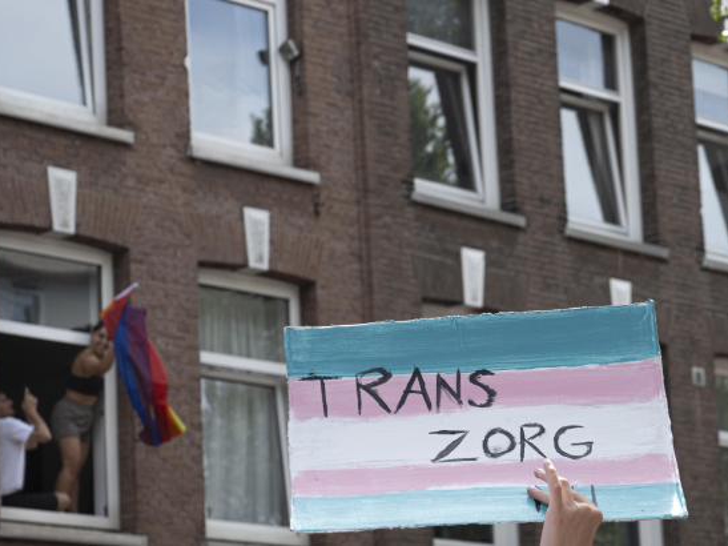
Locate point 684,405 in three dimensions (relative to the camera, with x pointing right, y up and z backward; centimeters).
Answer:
(320, -132, -1710)

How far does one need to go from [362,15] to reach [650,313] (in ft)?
34.3

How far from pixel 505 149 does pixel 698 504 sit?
404 cm

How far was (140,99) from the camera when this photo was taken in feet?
43.8

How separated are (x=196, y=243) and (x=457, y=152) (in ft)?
12.1

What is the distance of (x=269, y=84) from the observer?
14.7 meters

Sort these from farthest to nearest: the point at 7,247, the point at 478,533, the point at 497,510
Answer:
the point at 478,533, the point at 7,247, the point at 497,510

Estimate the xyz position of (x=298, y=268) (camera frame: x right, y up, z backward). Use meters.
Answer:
(-0.54, 0.04, -14.11)

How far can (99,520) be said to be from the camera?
41.2 feet

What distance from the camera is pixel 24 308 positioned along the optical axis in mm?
12467

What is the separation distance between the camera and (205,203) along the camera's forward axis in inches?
536

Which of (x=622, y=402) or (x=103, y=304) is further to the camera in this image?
(x=103, y=304)

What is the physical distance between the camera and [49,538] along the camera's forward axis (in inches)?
464

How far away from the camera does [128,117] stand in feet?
43.4

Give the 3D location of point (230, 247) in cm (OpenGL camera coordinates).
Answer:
(-106, 21, -1364)

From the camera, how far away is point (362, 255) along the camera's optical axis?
48.3ft

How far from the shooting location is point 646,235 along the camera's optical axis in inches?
690

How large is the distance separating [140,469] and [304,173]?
9.97 feet

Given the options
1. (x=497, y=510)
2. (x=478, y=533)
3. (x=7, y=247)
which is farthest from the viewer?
(x=478, y=533)

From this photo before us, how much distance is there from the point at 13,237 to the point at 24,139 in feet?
2.39

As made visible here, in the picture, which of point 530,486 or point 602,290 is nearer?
point 530,486

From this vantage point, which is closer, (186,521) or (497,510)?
(497,510)

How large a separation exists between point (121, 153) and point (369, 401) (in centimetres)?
811
